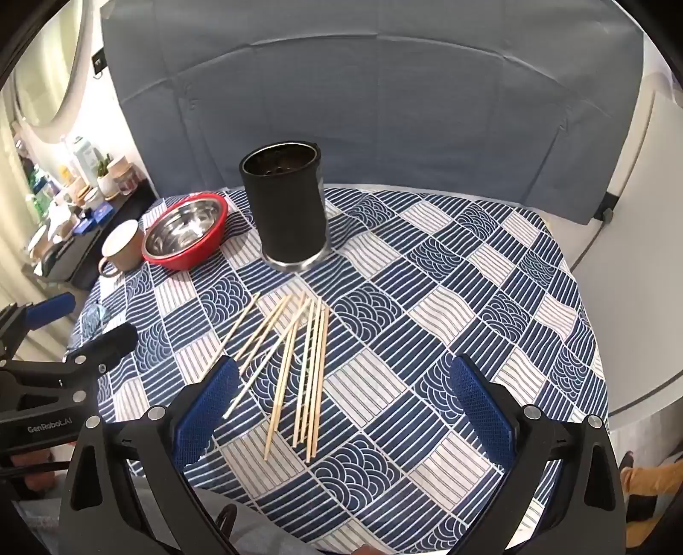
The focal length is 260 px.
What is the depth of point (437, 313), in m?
0.342
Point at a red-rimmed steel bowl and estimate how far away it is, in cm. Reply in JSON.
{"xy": [186, 234], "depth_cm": 44.0}
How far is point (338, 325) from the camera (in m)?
0.340
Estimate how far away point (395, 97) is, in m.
0.357
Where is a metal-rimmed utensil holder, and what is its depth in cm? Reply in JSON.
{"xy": [295, 180], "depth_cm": 28.5}
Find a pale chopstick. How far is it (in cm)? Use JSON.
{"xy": [311, 311], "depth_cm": 34.9}
